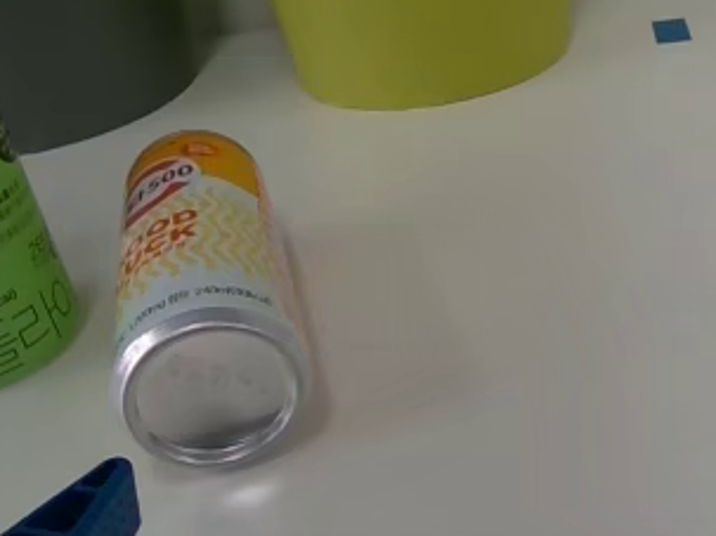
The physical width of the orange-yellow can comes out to 5 cm.
